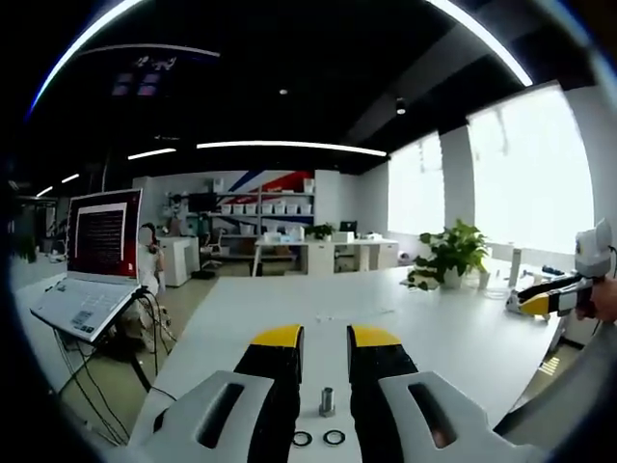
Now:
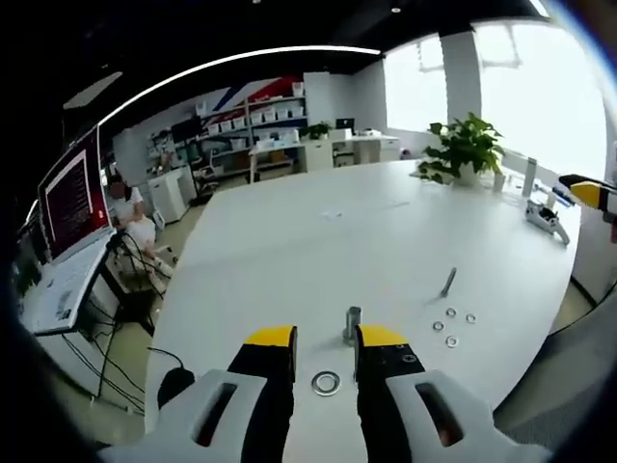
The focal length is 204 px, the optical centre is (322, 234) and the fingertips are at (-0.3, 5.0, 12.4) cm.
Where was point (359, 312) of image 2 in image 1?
[331, 391]
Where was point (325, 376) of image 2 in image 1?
[300, 434]
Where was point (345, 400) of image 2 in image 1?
[315, 452]
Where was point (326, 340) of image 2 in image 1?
[304, 410]
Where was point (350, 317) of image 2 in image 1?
[324, 395]
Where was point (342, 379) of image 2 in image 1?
[314, 438]
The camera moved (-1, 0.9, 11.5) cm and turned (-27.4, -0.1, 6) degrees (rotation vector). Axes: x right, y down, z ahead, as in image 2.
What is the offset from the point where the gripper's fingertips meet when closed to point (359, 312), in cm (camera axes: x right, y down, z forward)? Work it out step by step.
Match in image 1: (331, 391)
Lens distortion: too large to triangulate
Estimated depth: about 23.7 cm
Right of the camera: about 4.5 cm
Down from the camera: about 9.6 cm
Offset = (right, down, depth) - fingertips = (4.5, 9.6, 23.7) - (-0.3, 5.0, 12.4) = (4.8, 4.6, 11.3) cm
Would closing now pinch that exact spot? no
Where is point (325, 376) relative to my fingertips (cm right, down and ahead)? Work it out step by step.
Match in image 1: (300, 434)
Lens distortion: too large to triangulate
Estimated depth: about 22.2 cm
Right of the camera: about 0.3 cm
Down from the camera: about 18.7 cm
Offset = (right, down, depth) - fingertips = (0.3, 18.7, 22.2) - (-0.3, 5.0, 12.4) = (0.6, 13.7, 9.8) cm
Would closing now pinch that exact spot? no
